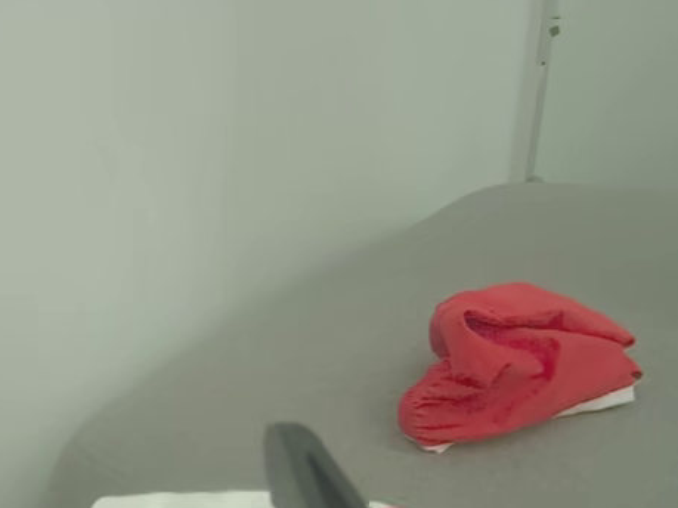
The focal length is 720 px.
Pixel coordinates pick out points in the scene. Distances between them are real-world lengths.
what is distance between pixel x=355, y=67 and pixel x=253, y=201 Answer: They're about 299 mm apart.
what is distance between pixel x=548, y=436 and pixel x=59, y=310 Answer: They're about 492 mm apart.
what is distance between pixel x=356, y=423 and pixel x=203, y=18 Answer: They're about 523 mm apart.
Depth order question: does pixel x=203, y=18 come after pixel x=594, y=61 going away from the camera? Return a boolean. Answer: False
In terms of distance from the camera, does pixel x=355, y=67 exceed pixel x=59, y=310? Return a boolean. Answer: True
